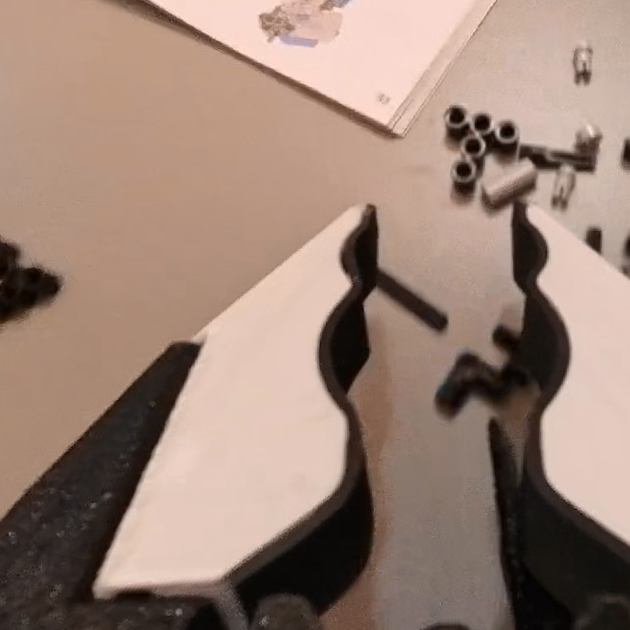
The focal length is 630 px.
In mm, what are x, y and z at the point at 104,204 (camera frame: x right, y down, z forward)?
(-62, -36, 216)

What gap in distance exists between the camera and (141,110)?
8.70 inches

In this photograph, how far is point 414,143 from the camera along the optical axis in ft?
0.627

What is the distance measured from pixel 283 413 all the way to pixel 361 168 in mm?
126

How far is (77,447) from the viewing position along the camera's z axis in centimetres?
8.6

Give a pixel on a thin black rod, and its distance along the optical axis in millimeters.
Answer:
(415,305), 176 millimeters

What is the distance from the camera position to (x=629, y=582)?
6.1cm

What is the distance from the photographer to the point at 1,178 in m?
0.229

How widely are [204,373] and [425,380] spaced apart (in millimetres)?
94

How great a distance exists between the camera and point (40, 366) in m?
0.209

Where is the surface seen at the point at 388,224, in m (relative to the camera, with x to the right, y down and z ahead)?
(0.024, -0.028, 0.188)

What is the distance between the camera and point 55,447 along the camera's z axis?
20.1 centimetres

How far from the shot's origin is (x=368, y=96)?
0.195 meters
